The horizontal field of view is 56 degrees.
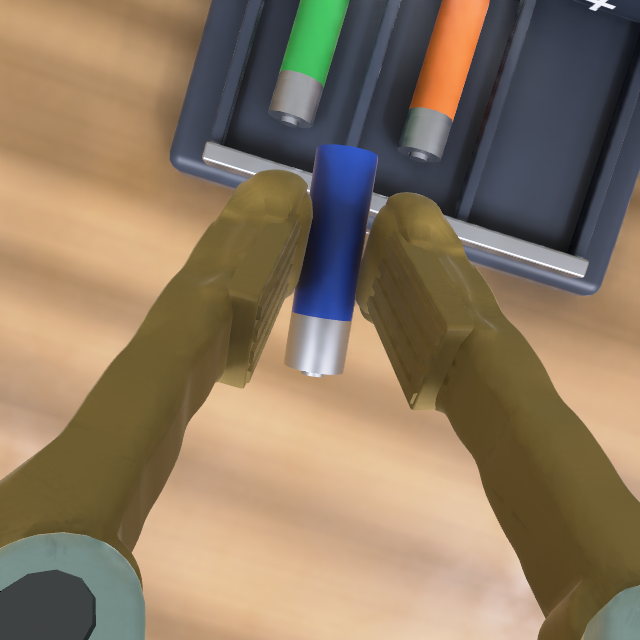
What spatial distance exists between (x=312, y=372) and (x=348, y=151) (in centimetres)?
4.8

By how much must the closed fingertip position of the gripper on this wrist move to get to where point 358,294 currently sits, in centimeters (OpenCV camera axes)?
(0.5, 1.2, 0.0)

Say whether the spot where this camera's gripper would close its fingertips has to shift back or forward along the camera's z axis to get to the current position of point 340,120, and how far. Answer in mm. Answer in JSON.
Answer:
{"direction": "forward", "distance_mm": 55}

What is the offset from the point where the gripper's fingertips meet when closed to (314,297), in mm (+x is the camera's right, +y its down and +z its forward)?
(-4, 13, -5)

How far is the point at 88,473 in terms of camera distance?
0.067 m

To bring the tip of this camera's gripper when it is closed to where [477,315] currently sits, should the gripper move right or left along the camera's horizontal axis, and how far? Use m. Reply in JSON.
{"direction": "right", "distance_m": 0.024}

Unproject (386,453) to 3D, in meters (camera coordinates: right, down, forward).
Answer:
(0.024, 0.049, 0.219)

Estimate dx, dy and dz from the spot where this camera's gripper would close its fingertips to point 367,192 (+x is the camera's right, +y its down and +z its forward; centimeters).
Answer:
(0.7, -1.0, -0.4)

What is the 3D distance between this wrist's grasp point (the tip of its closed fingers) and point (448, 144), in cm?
7.9

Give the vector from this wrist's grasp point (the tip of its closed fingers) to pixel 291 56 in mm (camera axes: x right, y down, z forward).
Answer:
(-12, -59, 41)

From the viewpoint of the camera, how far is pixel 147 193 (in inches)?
8.13

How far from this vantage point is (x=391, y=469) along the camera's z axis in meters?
0.219

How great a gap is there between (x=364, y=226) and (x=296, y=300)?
0.022 metres

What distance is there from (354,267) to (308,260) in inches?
0.40

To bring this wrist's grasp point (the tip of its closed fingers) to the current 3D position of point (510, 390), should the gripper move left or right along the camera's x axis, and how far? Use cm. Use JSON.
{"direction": "right", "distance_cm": 2.7}

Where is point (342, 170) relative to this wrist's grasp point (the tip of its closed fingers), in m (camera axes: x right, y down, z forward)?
(0.002, -0.014, -0.007)

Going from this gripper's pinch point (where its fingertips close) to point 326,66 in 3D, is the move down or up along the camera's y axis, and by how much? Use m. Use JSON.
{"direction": "up", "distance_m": 0.057}

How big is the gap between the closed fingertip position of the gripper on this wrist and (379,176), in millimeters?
66

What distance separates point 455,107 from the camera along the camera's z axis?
0.181 m

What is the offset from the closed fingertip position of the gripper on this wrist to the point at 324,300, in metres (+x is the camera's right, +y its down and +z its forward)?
(-0.002, 0.014, -0.005)
